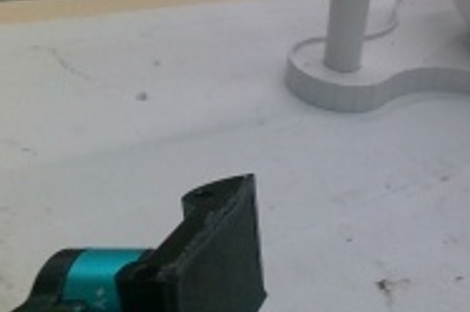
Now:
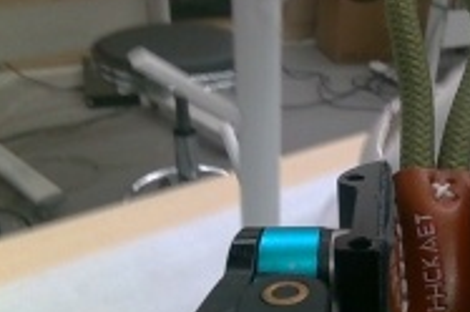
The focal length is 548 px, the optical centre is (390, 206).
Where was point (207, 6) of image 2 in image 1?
out of view
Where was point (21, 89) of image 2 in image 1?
out of view
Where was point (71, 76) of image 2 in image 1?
out of view
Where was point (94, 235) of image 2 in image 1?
out of view
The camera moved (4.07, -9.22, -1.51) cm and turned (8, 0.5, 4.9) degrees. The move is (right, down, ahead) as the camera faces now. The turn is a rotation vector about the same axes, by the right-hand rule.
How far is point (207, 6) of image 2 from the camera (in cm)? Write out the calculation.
In image 1: out of view, so can't triangulate
Depth ≈ 244.0 cm
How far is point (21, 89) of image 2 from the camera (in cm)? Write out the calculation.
In image 1: out of view, so can't triangulate
Depth ≈ 202.2 cm
